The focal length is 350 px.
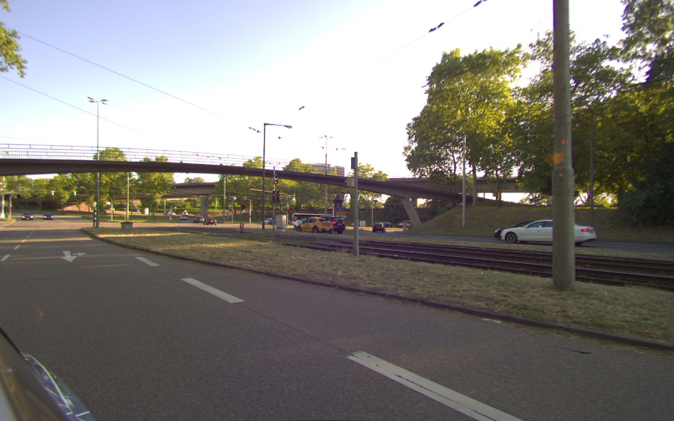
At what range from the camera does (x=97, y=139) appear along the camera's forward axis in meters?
39.5

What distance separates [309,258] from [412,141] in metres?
41.9

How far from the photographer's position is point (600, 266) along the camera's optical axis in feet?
31.2

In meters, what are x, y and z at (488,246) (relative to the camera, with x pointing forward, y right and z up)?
(14.86, 6.63, -1.55)

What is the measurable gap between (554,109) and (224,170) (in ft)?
115

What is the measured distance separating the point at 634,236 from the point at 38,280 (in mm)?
32268

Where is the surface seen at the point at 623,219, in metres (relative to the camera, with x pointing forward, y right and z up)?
(28.06, 23.36, -0.79)

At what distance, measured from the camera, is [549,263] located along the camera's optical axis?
9.34m

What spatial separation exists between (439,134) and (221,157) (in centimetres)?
2464

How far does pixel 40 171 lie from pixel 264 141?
66.0 feet

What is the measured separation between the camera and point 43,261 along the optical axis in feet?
39.0

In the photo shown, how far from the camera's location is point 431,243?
53.2 ft

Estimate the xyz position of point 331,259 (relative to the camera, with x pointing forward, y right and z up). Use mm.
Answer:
(9828, -5, -1365)

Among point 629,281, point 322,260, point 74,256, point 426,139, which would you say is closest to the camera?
point 629,281

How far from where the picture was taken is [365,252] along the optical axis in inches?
448

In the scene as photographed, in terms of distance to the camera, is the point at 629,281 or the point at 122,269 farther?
the point at 122,269

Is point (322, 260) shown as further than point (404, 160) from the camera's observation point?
No

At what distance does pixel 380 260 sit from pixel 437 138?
119ft

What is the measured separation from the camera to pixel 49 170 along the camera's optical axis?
104ft

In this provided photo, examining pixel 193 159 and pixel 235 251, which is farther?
pixel 193 159

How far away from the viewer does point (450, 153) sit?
55.9m

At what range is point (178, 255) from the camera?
39.7ft

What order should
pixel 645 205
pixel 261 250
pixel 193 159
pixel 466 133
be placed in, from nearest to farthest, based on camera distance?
pixel 261 250, pixel 645 205, pixel 193 159, pixel 466 133
